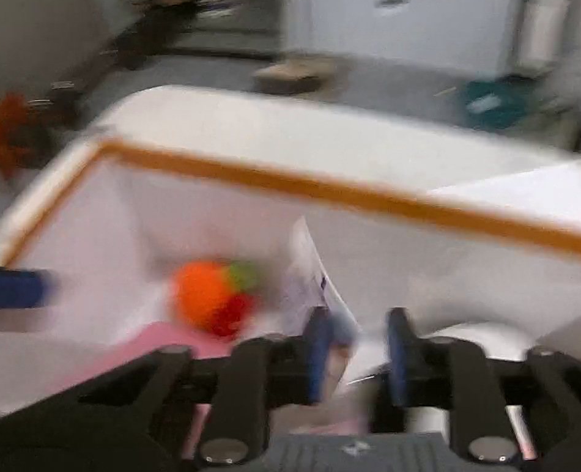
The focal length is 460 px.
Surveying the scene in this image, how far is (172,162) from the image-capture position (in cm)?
22.7

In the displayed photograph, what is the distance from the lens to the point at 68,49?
2088mm

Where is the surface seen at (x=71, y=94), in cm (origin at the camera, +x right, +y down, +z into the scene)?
(-96.1, -58.3, 175.3)

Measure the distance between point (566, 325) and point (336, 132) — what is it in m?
0.27

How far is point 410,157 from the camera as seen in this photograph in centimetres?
37.5

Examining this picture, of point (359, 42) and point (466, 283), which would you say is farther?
point (359, 42)

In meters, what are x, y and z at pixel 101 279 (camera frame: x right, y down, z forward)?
(-0.115, 0.027, 0.261)

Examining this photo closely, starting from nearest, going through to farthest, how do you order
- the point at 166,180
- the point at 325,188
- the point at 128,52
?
the point at 325,188
the point at 166,180
the point at 128,52

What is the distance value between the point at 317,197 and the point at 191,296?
0.10m

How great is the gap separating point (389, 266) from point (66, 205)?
0.17m

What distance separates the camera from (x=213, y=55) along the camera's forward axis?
211.8 cm

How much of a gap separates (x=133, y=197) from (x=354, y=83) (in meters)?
1.63

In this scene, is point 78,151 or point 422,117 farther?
point 422,117

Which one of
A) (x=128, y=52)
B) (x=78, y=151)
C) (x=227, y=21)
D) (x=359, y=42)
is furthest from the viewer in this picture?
(x=227, y=21)

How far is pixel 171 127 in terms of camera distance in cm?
44.5

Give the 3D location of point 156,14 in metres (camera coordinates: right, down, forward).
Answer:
(-0.773, -1.183, 2.231)

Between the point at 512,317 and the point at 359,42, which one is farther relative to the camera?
the point at 359,42

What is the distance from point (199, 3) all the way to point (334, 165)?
259.8 cm

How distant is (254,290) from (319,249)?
0.07m

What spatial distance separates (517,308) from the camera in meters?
0.21

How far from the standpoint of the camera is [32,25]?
5.960 feet

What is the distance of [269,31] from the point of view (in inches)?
87.43

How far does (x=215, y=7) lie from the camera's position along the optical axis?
250.3 centimetres
